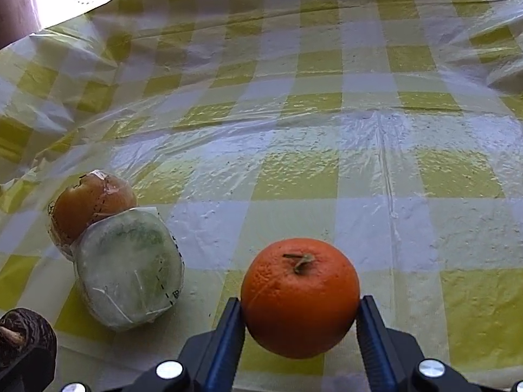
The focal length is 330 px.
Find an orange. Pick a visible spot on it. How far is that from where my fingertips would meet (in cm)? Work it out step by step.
Where the fingertips would meet: at (304, 317), depth: about 12.9 cm
Orange: at (302, 289), depth: about 10.3 cm
Ahead = object depth - fingertip depth = 10.3 - 12.9 = -2.6 cm
Right of the fingertips: about -0.1 cm
Down from the fingertips: about -1.6 cm
Total distance = sqrt(ahead^2 + right^2 + down^2) = sqrt((-2.6)^2 + (-0.1)^2 + (-1.6)^2) = 3.1 cm
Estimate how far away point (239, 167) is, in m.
0.248
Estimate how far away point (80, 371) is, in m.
0.142
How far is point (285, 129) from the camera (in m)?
0.280
